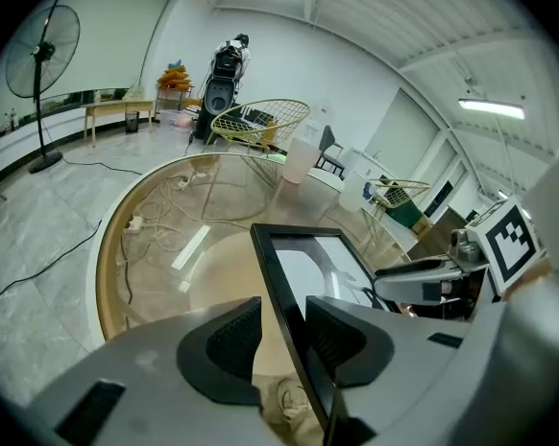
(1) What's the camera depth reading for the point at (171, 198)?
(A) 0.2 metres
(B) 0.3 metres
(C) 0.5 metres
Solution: A
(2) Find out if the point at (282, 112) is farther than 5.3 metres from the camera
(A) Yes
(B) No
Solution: B
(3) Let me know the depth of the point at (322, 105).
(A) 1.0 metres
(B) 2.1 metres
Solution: B
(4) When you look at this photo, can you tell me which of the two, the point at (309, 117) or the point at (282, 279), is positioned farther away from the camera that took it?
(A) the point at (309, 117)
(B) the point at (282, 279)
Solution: A
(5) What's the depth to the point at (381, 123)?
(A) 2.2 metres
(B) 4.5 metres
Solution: A
